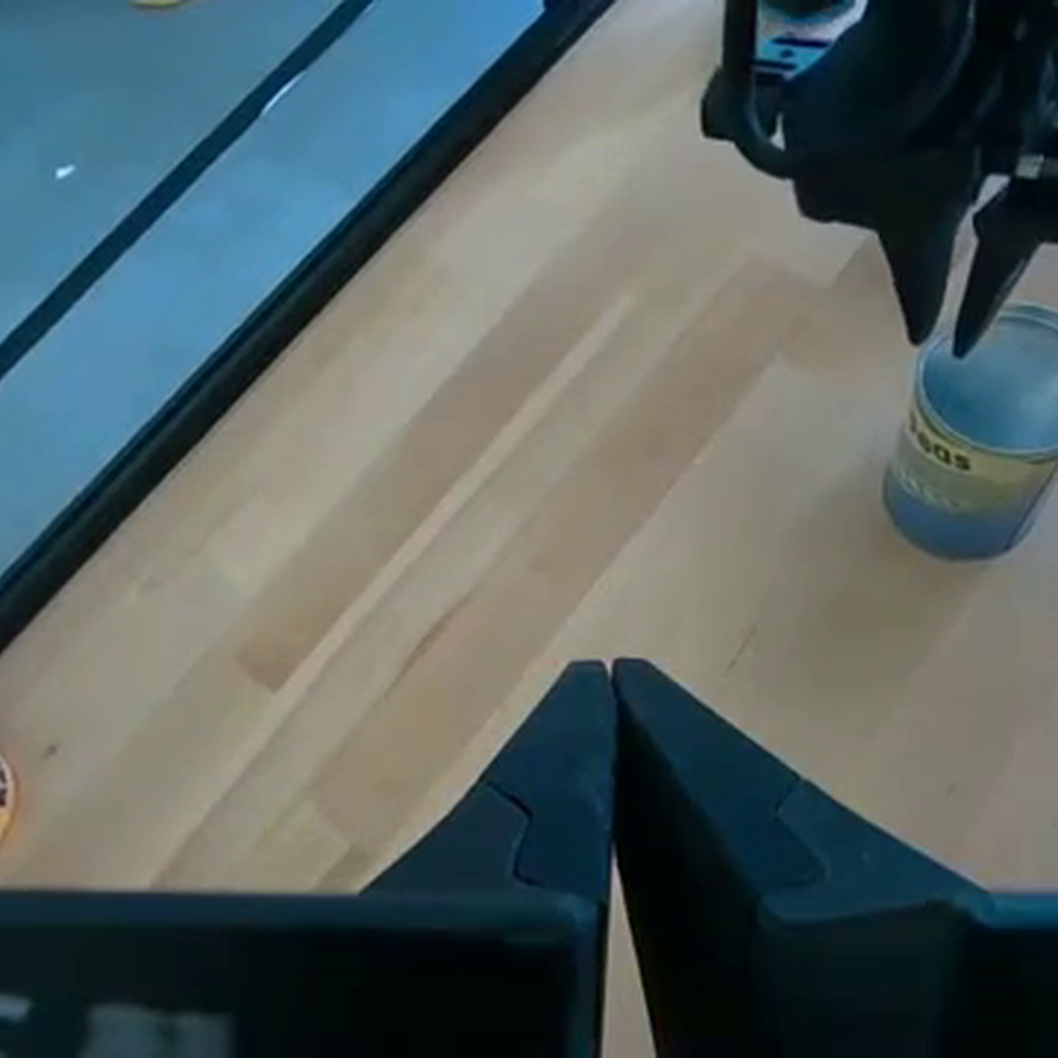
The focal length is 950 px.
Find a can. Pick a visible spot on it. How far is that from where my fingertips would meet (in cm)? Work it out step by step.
Where the fingertips would meet: pixel (598, 705), depth ≈ 11.0 cm
Can: pixel (1009, 401), depth ≈ 35.7 cm
Forward = object depth − fingertip depth = 35.7 − 11.0 = 24.7 cm
Right of the fingertips ≈ 17.8 cm
Down from the fingertips ≈ -7.1 cm
Distance = √(forward² + right² + down²) = √(24.7² + 17.8² + (-7.1)²) = 31.3 cm
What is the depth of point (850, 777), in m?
0.402
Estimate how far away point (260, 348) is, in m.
0.553
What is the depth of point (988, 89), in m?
0.240
